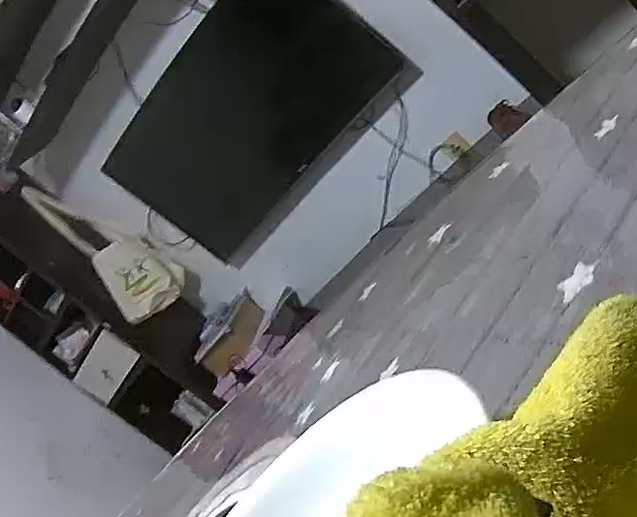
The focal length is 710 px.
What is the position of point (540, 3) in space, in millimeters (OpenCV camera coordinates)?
(621, -780, 2002)

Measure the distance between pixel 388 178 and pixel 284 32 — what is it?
63.1 centimetres

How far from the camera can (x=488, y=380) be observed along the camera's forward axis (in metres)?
0.310

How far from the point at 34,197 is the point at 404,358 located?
2690 millimetres

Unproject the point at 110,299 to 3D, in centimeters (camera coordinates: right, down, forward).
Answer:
(-81.3, 13.7, 275.1)

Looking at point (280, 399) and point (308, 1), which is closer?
point (280, 399)

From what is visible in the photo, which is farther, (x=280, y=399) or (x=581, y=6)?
(x=581, y=6)

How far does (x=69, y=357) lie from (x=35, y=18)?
4.349 feet

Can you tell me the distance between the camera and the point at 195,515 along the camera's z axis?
59.7 centimetres

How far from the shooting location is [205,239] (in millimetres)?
2780

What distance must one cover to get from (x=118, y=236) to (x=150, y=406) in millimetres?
702

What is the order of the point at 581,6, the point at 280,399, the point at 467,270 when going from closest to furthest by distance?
the point at 467,270, the point at 280,399, the point at 581,6

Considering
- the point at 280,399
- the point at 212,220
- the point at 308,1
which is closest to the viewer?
the point at 280,399

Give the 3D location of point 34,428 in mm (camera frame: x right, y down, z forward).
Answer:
(-1113, 603, 2600)

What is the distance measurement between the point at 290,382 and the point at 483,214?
0.228 meters

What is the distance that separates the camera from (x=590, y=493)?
0.135m

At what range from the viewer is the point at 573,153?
1.379 feet

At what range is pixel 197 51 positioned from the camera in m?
2.421

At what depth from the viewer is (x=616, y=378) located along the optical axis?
0.506ft

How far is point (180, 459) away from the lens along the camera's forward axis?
827 millimetres

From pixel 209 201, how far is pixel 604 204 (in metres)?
2.431

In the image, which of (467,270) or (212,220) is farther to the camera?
(212,220)

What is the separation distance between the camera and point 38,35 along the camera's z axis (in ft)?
8.218
